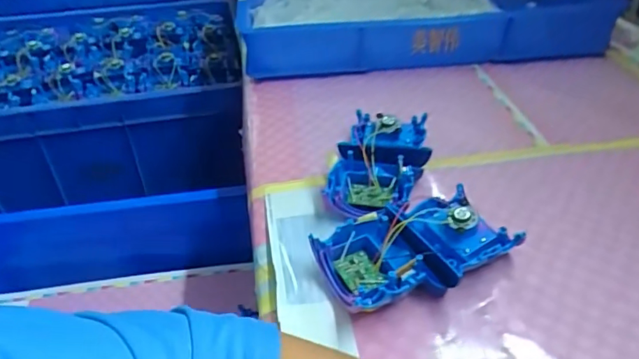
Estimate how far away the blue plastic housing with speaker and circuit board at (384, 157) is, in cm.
52.5
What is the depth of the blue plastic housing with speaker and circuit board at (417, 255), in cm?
43.0
